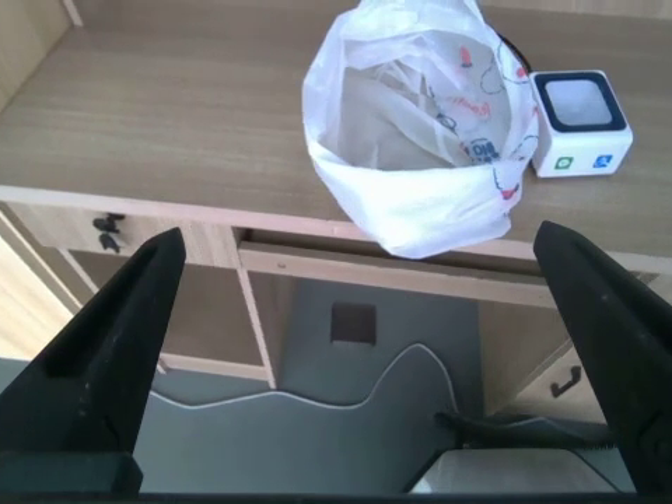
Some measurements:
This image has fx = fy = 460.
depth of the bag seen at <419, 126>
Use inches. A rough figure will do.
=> Roughly 22 inches.
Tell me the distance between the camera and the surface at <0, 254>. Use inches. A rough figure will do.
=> Roughly 24 inches.
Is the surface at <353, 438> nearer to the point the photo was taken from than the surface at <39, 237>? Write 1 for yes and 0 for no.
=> 0
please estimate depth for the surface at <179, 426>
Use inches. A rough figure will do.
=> 40 inches, roughly.
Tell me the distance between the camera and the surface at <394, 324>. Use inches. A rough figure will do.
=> Approximately 46 inches.
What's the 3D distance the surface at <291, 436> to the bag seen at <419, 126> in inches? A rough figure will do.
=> 29 inches
